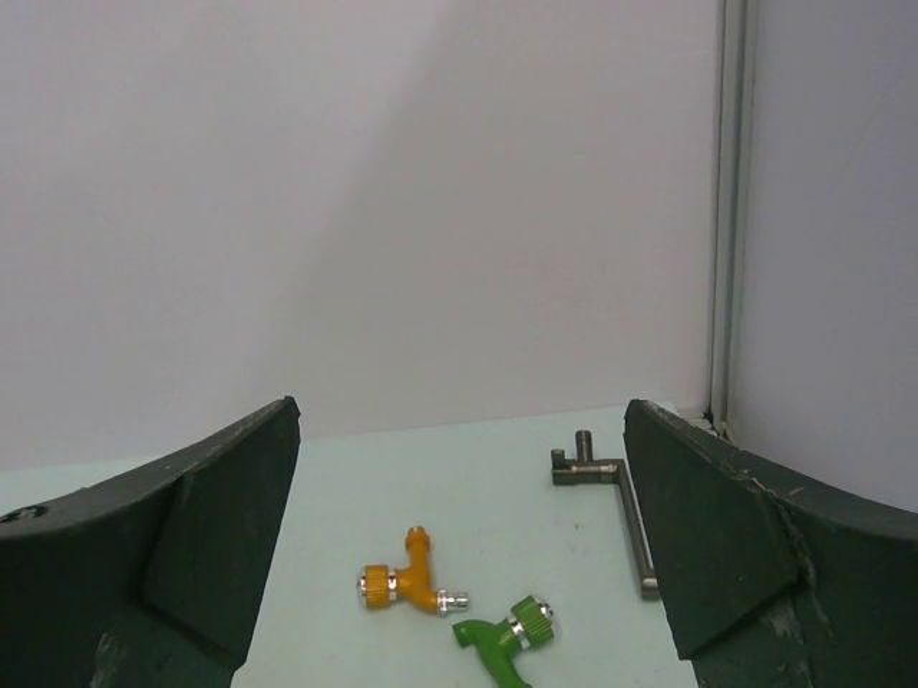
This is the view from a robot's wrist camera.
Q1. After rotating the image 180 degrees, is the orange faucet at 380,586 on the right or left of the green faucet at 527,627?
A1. right

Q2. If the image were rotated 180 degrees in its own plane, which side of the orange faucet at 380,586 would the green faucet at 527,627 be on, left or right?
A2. left

